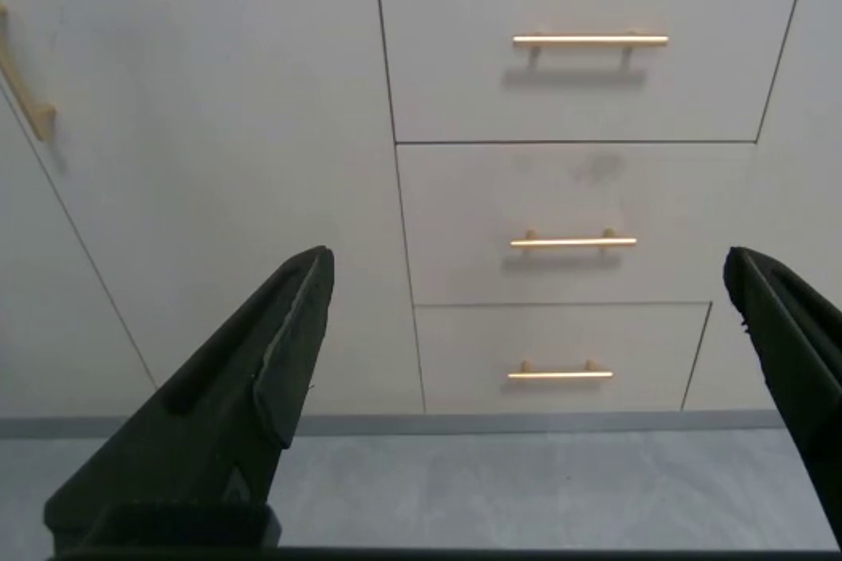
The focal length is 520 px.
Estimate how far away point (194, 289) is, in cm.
67.1
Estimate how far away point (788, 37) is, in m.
0.511
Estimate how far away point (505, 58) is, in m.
0.516
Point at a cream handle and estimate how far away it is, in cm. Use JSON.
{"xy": [38, 112], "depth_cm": 53.5}
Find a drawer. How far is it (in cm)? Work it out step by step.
Pixel: (481, 90)
Opposite edges: (389, 64), (775, 64)
Span in pixels = 775 - 389 = 386 px
Physical span ≈ 39.1 cm
Distance from the camera = focal length × physical span / span in pixels = 520 × 39.1 / 386 = 52.7 cm
